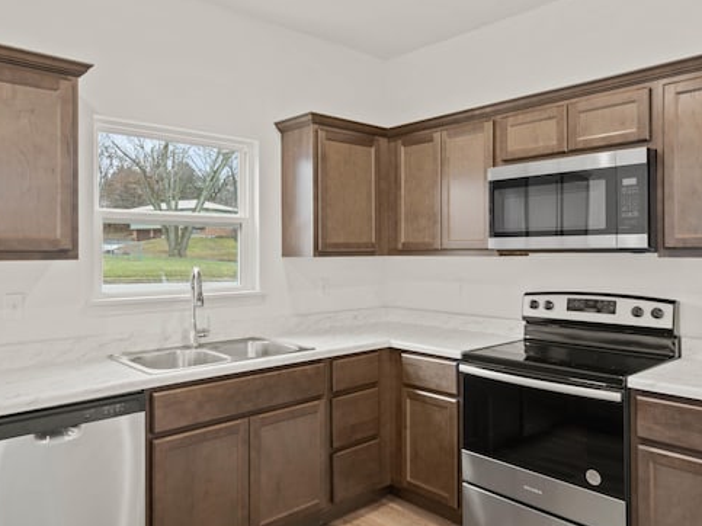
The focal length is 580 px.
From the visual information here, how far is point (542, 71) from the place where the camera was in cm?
324

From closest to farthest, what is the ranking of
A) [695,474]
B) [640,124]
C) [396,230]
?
[695,474] → [640,124] → [396,230]

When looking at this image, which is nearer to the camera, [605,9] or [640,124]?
[640,124]

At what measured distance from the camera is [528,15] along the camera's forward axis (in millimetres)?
3285

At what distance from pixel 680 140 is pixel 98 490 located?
2.69 meters

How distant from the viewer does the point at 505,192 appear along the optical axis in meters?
2.94

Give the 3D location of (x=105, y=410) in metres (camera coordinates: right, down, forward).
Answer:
(-0.92, 0.55, 2.18)

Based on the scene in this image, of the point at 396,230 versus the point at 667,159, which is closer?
the point at 667,159

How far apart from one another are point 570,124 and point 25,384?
8.55 ft

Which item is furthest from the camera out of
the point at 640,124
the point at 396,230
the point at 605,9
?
the point at 396,230

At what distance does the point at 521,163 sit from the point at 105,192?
6.90 feet

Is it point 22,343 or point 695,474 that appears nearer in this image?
point 695,474

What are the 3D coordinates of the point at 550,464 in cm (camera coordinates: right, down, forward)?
(86, 86, 249)

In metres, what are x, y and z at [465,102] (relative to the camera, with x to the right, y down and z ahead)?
(0.73, -1.02, 3.62)

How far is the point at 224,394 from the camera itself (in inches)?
98.9

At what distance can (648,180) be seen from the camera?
95.4 inches

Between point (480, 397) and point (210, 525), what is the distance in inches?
52.1

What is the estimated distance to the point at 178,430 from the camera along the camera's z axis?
238 cm

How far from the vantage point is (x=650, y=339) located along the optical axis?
8.86 feet

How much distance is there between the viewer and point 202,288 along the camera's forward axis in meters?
3.11

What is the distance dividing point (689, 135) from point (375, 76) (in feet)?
7.40

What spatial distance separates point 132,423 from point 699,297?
2.52 metres

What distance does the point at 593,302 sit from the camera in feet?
9.60
